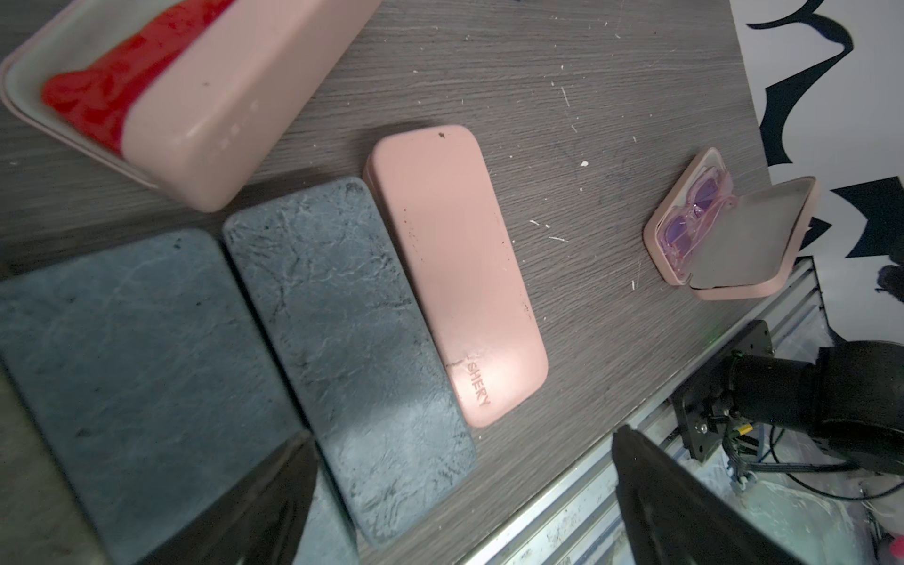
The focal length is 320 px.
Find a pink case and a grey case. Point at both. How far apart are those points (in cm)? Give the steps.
Pink case: at (425, 175), depth ≈ 17.4 cm
Grey case: at (318, 265), depth ≈ 14.3 cm
Difference in the image plane ≈ 6.5 cm
Depth difference = 17.4 − 14.3 = 3.1 cm
Straight-line distance = √(difference in the image plane² + depth difference²) = √(6.5² + 3.1²) = 7.2 cm
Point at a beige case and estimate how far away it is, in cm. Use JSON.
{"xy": [208, 120], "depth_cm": 9.1}
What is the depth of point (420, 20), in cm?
21.7
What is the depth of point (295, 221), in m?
0.140
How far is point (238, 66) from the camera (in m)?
0.094
